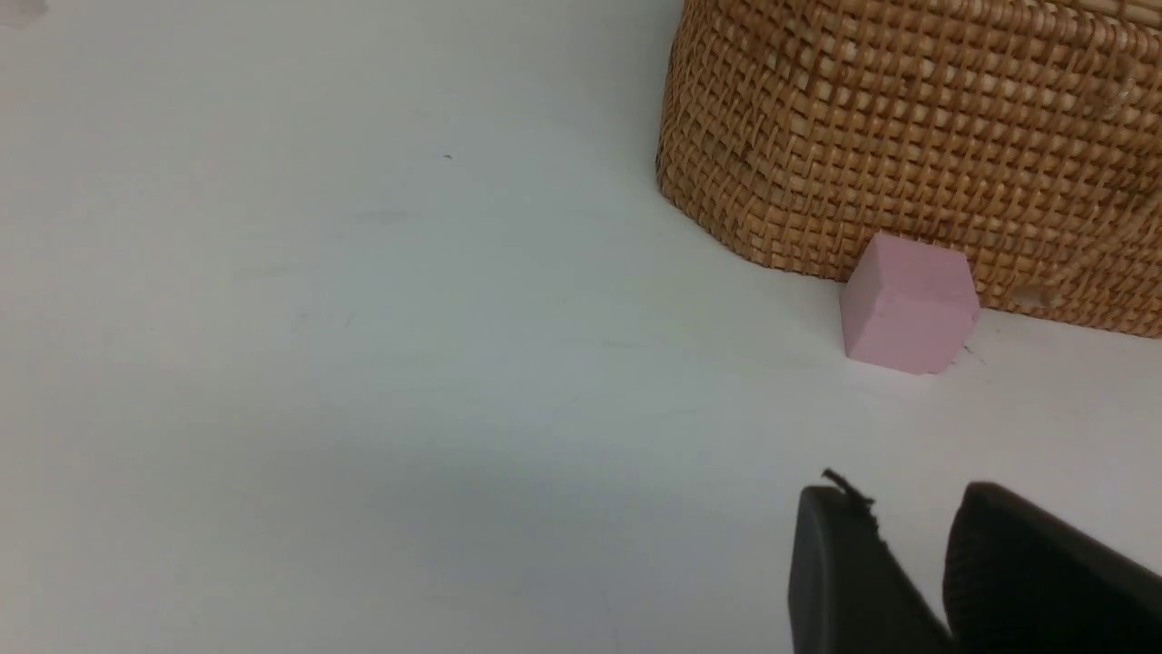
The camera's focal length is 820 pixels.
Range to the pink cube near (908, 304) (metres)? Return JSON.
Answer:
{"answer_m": 0.288}
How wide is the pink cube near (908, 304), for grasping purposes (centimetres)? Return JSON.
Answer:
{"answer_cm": 5.1}
